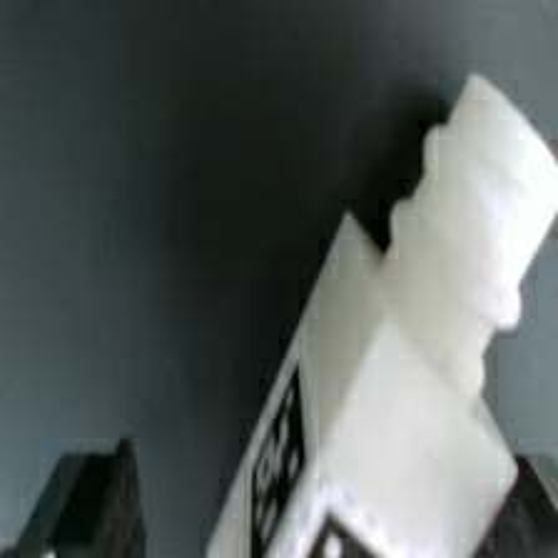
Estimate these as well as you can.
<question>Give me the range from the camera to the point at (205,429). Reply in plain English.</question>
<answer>The z-distance from the camera to the point at (205,429) is 0.099 m.</answer>
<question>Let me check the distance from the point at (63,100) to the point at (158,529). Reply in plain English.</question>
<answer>Straight-line distance, the point at (63,100) to the point at (158,529): 0.064 m.</answer>
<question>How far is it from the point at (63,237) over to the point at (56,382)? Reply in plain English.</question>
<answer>The direct distance between the point at (63,237) and the point at (56,382) works out to 0.021 m.</answer>
